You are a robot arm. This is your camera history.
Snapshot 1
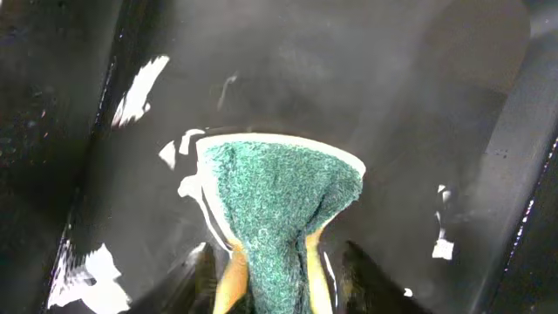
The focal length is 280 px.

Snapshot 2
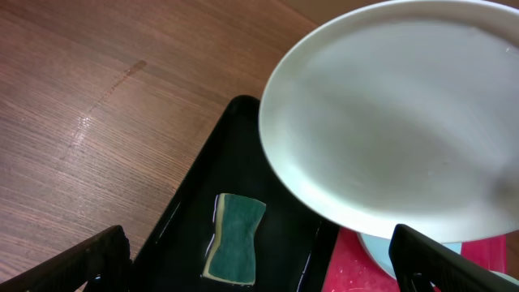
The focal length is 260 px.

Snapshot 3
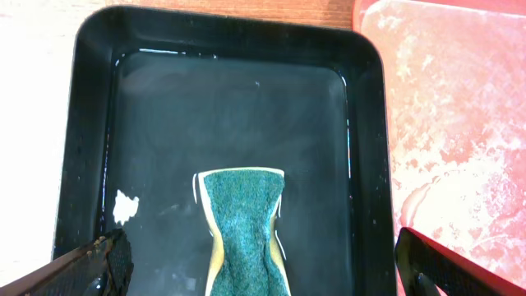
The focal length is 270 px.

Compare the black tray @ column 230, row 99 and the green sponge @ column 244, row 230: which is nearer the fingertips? green sponge
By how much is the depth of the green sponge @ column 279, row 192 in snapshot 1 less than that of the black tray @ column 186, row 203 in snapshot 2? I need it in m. 0.213
